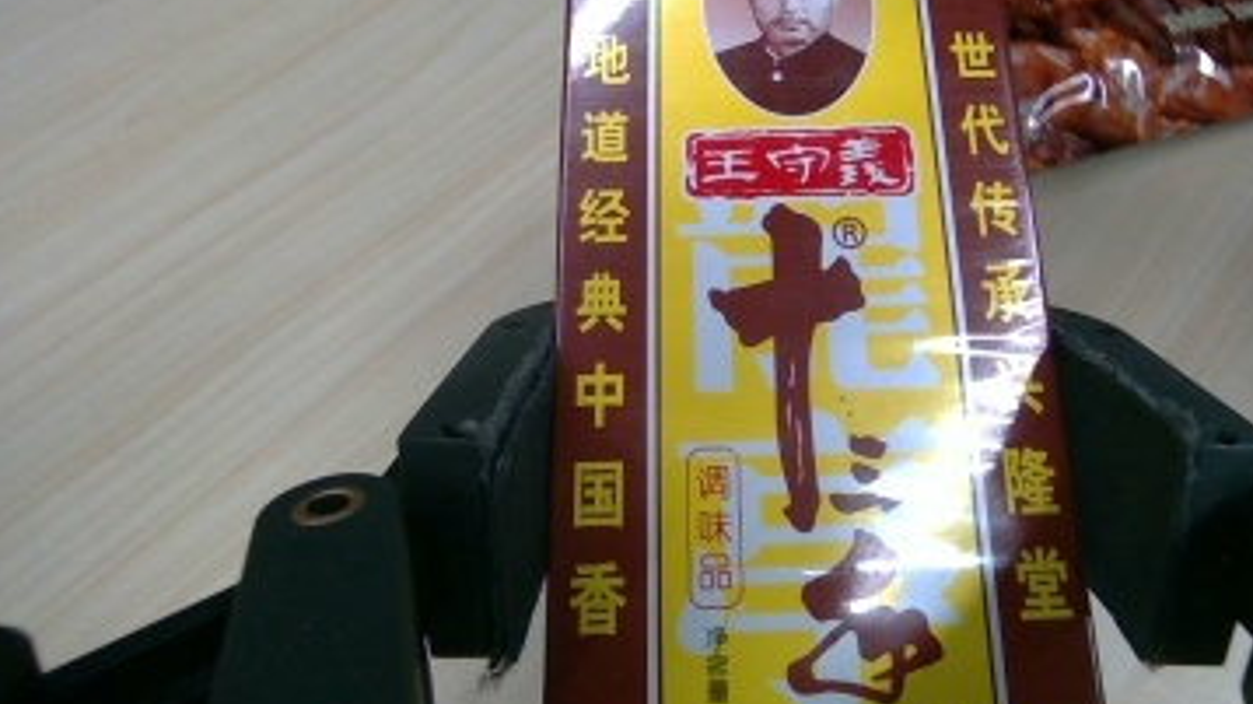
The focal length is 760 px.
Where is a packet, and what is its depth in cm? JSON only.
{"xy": [817, 562], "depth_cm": 7.2}
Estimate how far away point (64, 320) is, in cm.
20.7
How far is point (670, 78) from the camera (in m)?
0.085
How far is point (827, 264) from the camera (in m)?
0.080
